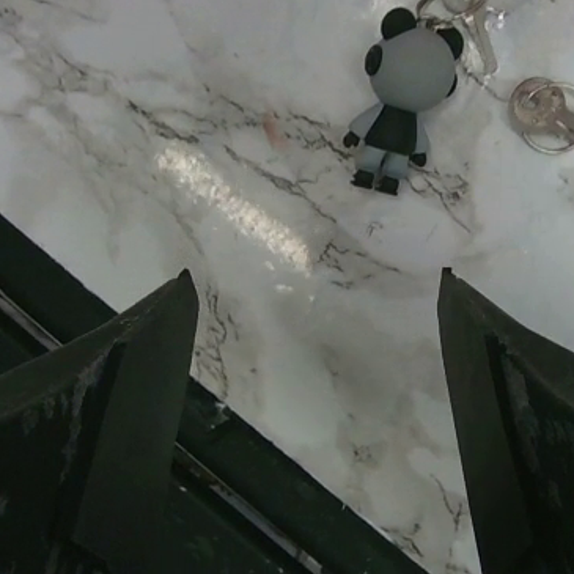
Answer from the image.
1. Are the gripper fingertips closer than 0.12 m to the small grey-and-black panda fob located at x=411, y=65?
yes
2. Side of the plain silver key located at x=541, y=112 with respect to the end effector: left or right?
For the plain silver key located at x=541, y=112, it's right.
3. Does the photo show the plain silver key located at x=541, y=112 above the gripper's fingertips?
Yes.
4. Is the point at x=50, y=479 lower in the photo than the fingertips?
Yes.
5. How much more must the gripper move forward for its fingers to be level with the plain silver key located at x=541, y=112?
About 7.3 cm.
